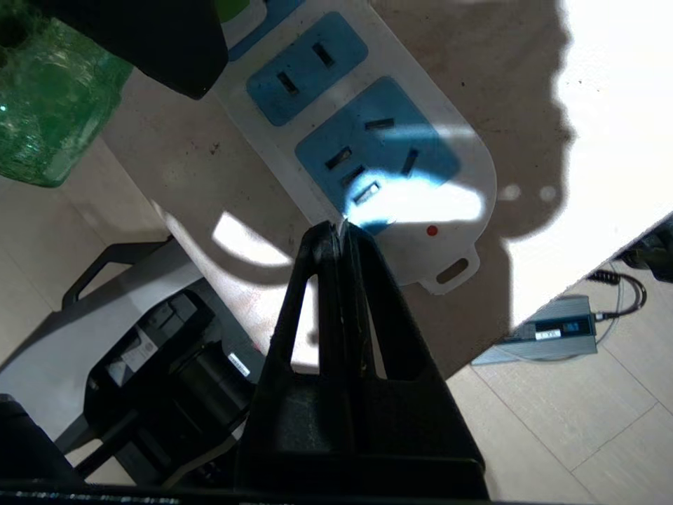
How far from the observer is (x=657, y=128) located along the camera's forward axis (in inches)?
5.84

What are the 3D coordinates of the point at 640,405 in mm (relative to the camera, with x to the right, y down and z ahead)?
(545, 276, 849)

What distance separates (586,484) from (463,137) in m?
0.940

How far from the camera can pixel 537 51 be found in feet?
0.500

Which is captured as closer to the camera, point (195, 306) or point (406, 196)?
point (406, 196)

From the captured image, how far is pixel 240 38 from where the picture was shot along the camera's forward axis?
152mm

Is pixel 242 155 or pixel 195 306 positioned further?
pixel 195 306

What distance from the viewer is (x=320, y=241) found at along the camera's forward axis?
0.417ft

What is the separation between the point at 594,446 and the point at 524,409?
132 mm

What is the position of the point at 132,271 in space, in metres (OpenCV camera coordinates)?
(-0.324, 0.030, 0.681)

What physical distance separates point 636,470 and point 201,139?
996 millimetres

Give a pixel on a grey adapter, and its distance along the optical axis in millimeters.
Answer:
(540, 334), 858 millimeters

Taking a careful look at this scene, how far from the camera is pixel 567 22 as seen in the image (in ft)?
0.499

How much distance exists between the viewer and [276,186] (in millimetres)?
160

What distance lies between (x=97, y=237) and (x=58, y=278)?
0.471 ft

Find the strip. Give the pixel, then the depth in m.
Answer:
(456,210), 0.150 m

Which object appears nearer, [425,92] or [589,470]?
[425,92]

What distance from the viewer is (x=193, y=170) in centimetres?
16.5

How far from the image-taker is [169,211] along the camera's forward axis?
167mm
